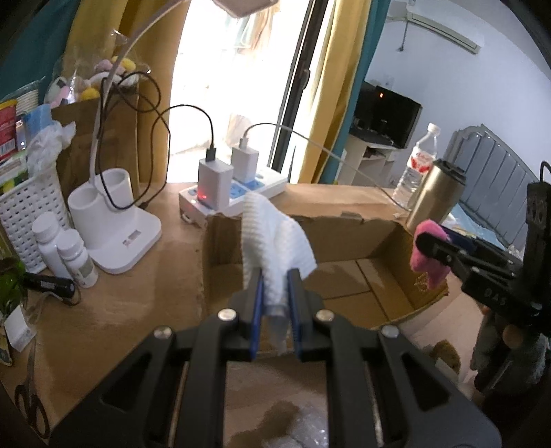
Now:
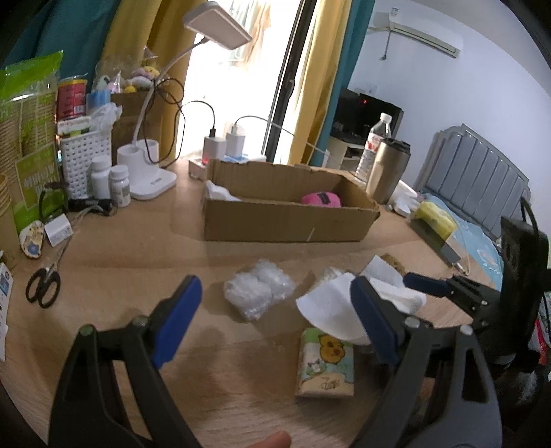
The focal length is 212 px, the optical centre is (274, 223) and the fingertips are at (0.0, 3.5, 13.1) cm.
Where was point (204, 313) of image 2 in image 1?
out of view
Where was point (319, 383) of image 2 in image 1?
out of view
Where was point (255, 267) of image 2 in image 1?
[295, 424]
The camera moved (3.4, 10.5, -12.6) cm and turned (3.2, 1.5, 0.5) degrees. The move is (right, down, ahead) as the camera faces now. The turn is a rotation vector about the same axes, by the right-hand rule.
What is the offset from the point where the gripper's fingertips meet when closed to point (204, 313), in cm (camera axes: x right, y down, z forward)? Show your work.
Match in image 1: out of view, so can't triangulate
Depth by eye ≈ 18.2 cm
Right of the camera ≈ -6.7 cm
Down from the camera ≈ 8.7 cm
Offset = (right, down, depth) − fingertips = (-6.7, 8.7, 18.2) − (0.0, 3.5, 13.1) = (-6.7, 5.2, 5.1) cm
Between the fingers? no
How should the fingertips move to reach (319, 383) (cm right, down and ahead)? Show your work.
Match in image 1: out of view, so can't triangulate
Depth by eye ≈ 12.7 cm
Right of the camera ≈ 3.5 cm
Down from the camera ≈ 12.4 cm
Offset = (right, down, depth) − fingertips = (3.5, 12.4, 12.7) − (0.0, 3.5, 13.1) = (3.5, 8.9, -0.4) cm
Between the fingers? no
